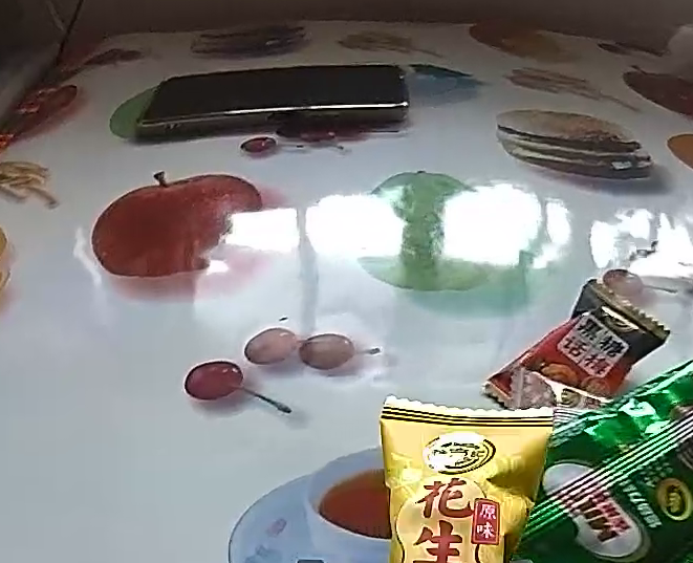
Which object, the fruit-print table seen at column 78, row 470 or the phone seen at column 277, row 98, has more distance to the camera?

the phone

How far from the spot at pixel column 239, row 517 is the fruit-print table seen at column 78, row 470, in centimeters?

about 6.1 centimeters

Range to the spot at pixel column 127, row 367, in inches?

about 9.0 inches

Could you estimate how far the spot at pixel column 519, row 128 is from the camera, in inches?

about 14.6 inches

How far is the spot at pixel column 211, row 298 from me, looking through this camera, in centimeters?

about 25.7 centimeters

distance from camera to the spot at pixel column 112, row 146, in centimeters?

about 36.5 centimeters

